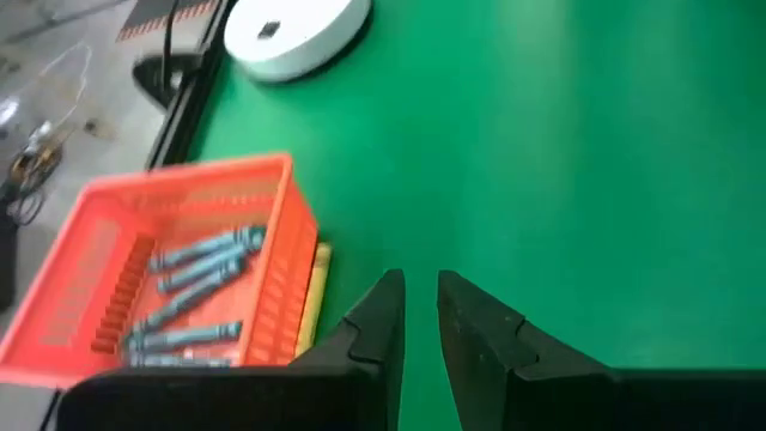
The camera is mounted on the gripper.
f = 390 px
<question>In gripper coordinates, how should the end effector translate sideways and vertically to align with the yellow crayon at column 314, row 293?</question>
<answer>left: 2 in / down: 2 in</answer>
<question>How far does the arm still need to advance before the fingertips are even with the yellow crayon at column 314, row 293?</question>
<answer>3 in</answer>
